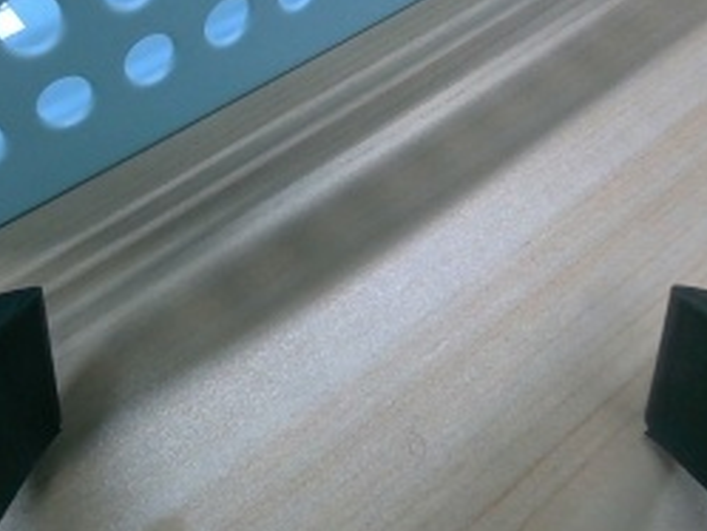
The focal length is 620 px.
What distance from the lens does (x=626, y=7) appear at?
0.461ft

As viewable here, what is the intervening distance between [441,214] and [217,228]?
0.040 m

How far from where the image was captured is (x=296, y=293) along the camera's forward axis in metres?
0.103

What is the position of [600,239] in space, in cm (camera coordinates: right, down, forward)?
(4.3, -0.5, 11.3)

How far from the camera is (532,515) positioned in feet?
0.297

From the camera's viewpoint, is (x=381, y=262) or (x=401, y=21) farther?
(x=401, y=21)

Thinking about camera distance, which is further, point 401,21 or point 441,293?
point 401,21

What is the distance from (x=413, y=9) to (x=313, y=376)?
85mm

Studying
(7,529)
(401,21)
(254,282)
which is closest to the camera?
(7,529)

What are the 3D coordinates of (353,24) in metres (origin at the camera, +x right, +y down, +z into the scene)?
(0.000, -0.049, 0.125)

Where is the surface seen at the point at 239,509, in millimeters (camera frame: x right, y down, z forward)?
(-16, 35, 87)

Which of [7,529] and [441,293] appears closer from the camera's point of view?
[7,529]

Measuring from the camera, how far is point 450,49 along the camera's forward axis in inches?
5.15

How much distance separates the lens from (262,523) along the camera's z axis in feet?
0.284

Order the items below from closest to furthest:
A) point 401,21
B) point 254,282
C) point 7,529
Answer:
1. point 7,529
2. point 254,282
3. point 401,21

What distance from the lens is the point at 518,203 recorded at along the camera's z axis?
11.5 centimetres

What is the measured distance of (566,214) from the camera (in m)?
0.114

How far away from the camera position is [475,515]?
0.090 m

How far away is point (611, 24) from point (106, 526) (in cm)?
13.8

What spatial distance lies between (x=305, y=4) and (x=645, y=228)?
0.240 ft

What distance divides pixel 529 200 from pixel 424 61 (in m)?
0.038

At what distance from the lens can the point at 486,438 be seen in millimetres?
95
